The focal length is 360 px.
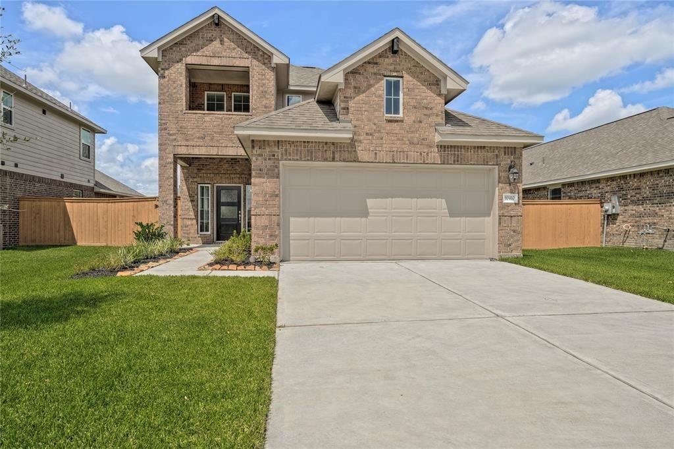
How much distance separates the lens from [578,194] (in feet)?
56.7

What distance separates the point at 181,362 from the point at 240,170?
1269 centimetres

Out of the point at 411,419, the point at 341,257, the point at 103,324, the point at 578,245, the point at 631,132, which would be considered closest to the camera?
the point at 411,419

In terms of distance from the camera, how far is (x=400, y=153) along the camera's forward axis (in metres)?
9.93

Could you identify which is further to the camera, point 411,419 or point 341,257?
point 341,257

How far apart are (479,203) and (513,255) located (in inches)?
71.1

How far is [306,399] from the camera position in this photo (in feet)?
9.00

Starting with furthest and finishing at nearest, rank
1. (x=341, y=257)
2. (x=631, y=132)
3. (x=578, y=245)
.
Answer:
1. (x=631, y=132)
2. (x=578, y=245)
3. (x=341, y=257)

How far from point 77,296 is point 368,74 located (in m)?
8.39

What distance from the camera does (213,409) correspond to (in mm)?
2496

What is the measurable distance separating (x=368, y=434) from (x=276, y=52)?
14.1 m

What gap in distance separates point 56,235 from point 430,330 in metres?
16.3

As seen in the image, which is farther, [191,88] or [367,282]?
[191,88]

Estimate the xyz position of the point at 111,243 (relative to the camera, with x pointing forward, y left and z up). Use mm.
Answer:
(14711, 9230, -768)

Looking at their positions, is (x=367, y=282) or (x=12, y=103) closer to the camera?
(x=367, y=282)

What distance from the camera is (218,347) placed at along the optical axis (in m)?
3.61

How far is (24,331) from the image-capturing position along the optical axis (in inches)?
162

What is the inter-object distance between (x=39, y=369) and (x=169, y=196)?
1093 centimetres

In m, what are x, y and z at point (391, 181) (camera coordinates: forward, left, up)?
(10.09, -1.54, 1.21)

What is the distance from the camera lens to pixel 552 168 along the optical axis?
1964 centimetres

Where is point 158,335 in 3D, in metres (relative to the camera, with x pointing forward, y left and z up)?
(3.96, 1.97, -1.22)

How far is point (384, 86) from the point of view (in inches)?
393

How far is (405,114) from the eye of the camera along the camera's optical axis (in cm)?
998
